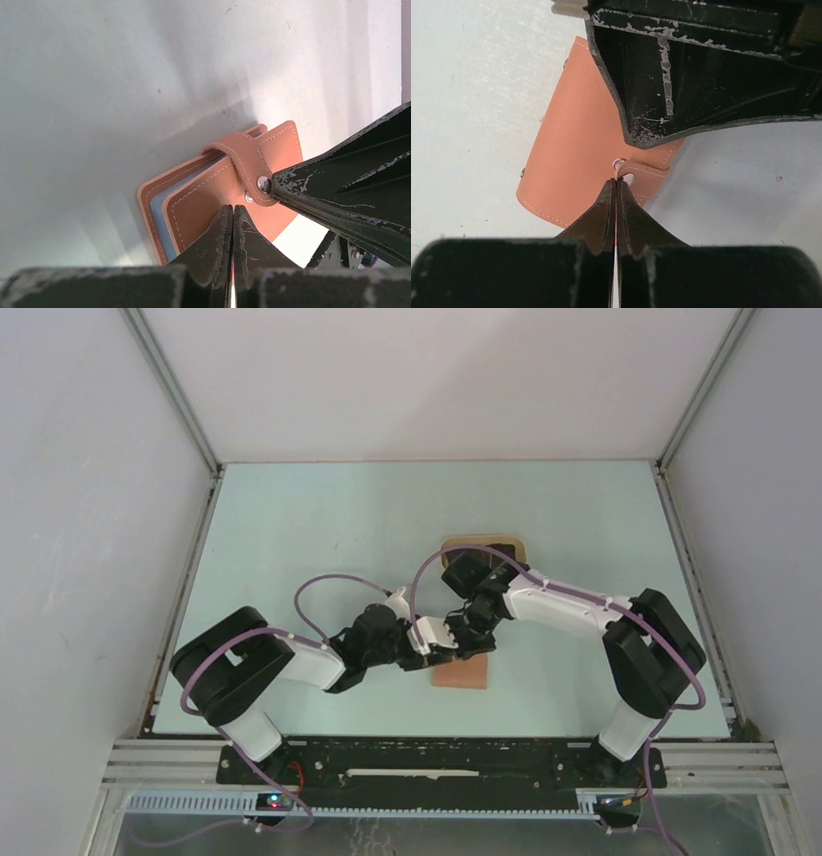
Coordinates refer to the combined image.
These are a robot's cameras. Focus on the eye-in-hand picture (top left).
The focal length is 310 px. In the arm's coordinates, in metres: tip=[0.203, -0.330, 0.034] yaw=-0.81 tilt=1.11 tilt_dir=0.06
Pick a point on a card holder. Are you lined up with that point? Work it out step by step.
Card holder: at (206, 198)
Where the gripper would land if lowered straight down: (232, 211)
Error right in the picture ≈ -0.014 m
Error up in the picture ≈ 0.008 m
Picture right, in the arm's axes = (cos(yaw), sin(yaw)) = (cos(-0.81), sin(-0.81)) = (0.689, -0.724)
Picture up, in the arm's axes = (-sin(yaw), cos(yaw)) = (0.724, 0.689)
Move = error right · picture right + error up · picture up = -0.014 · (0.689, -0.724) + 0.008 · (0.724, 0.689) = (-0.004, 0.016) m
Goal = tip + move = (0.203, -0.330) + (-0.004, 0.016) = (0.199, -0.314) m
Distance to move = √((-0.004)² + 0.016²) = 0.016 m
Lined up (within 0.02 m)? 0.016 < 0.02, so yes
